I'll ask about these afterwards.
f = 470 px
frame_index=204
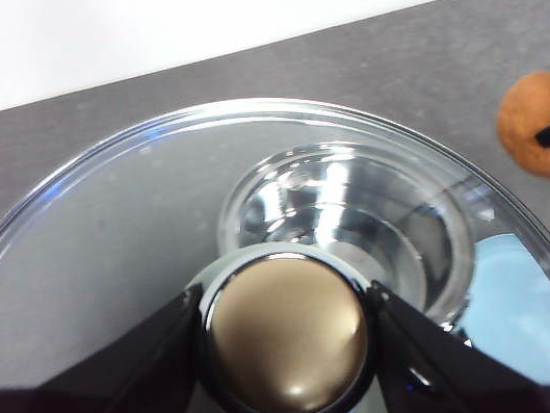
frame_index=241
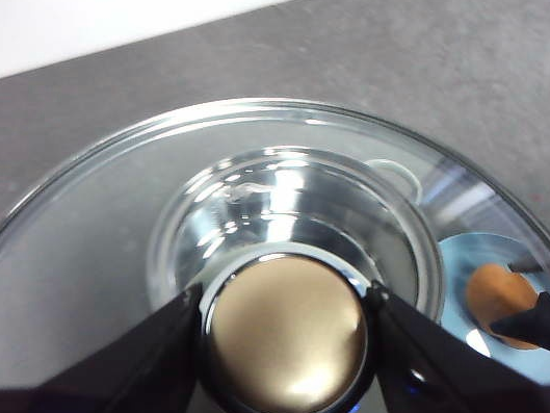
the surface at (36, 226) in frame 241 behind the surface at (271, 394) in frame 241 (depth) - 3.6 inches
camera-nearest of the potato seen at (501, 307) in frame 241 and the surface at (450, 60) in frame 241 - the potato seen at (501, 307) in frame 241
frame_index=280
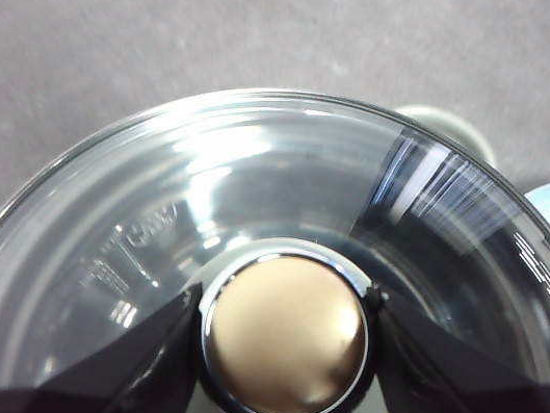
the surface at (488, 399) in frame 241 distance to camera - 2.7 inches
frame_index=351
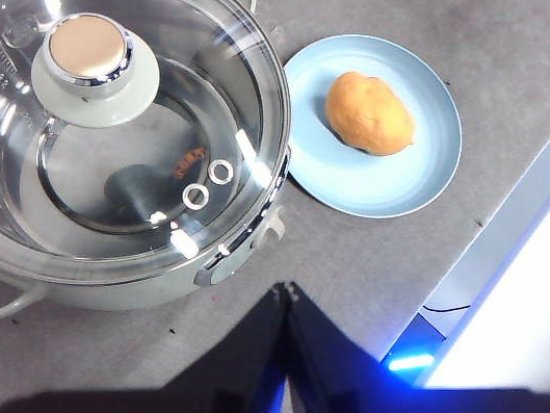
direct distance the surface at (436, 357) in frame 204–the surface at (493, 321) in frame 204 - 16.9 inches
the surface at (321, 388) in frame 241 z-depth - 4.0 inches
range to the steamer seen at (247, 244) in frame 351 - 13.4 inches
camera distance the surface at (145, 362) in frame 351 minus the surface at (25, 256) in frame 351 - 4.6 inches
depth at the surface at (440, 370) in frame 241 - 3.3 inches
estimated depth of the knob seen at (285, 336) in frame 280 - 4.1 inches
